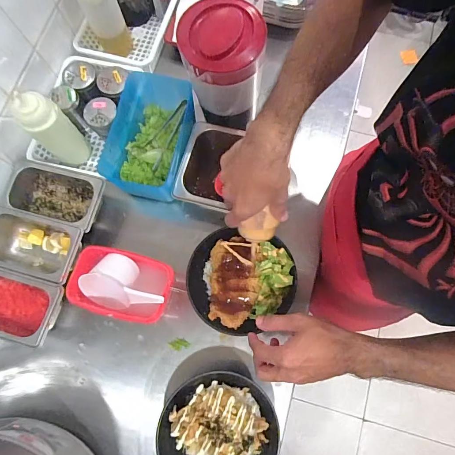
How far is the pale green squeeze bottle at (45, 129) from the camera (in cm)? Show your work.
Endpoints: (15, 95), (86, 163)
Physical size: about 17.6 cm
Size in pixels = sqrt((86 - 15)^2 + (163 - 95)^2) = 98 px
Focal length: about 330 px
Distance from the camera = focal length * physical size / size in pixels = 330 * 17.6 / 98 = 59.3 cm
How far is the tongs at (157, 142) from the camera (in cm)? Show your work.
Endpoints: (186, 101), (152, 168)
Physical size: about 14.7 cm
Size in pixels = sqrt((186 - 152)^2 + (168 - 101)^2) = 75 px
Distance from the camera = focal length * physical size / size in pixels = 330 * 14.7 / 75 = 64.7 cm
